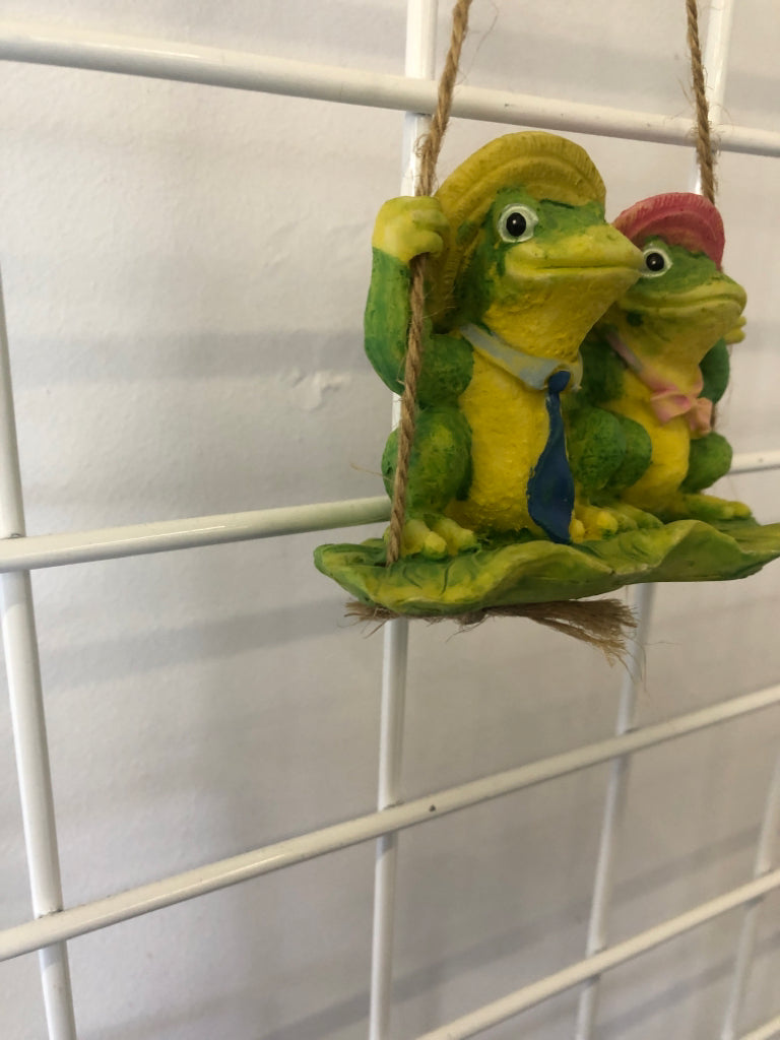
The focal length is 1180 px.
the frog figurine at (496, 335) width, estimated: 41 mm
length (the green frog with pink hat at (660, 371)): 66 mm
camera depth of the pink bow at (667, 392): 247 mm
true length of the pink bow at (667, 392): 29 mm
